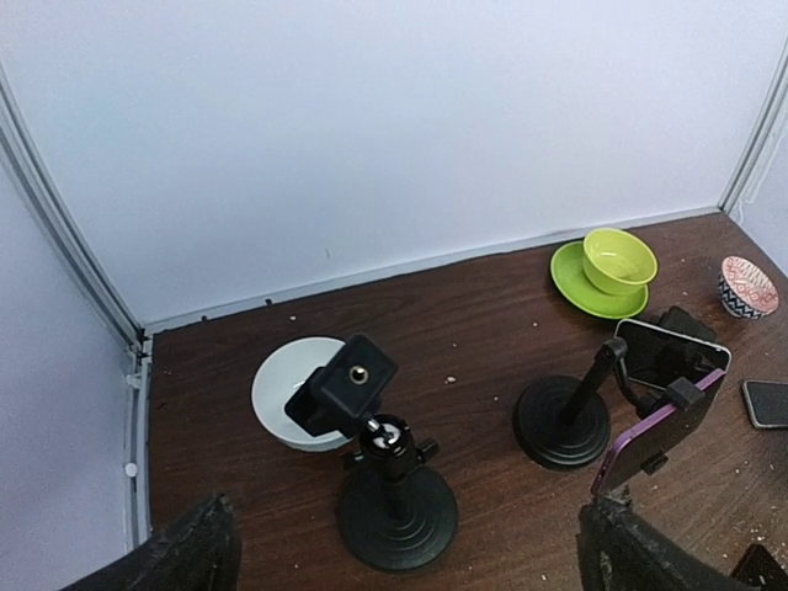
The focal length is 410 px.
**Question:** If this photo were printed mirror-reversed across a two-page spread, which page would the pink-backed phone near 663,430 be on, right or left? Return JSON.
**Answer:** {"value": "left"}

**Question:** In a left-right flipped copy of this image, is the gripper to the left or right of the pink-backed phone near 663,430? Return JSON.
**Answer:** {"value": "right"}

